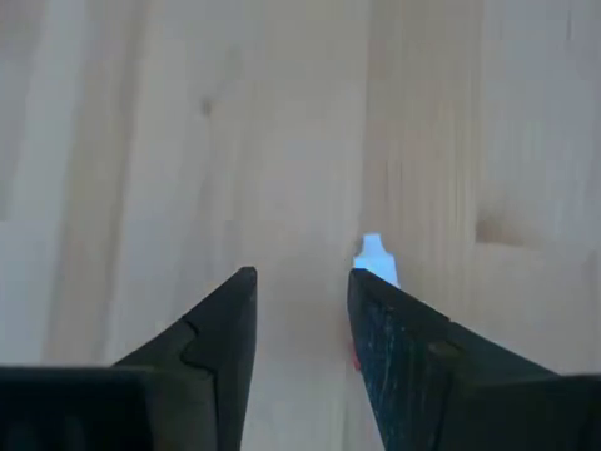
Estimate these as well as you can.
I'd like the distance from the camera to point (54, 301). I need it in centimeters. That's 14.8 cm.
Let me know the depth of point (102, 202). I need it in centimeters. Its depth is about 15.4 cm.
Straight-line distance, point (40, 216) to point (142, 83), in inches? That's roughly 2.7 in.
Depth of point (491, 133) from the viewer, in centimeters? Looks like 17.0 cm.
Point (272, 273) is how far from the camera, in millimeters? 157 mm from the camera.
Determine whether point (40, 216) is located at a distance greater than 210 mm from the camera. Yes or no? No
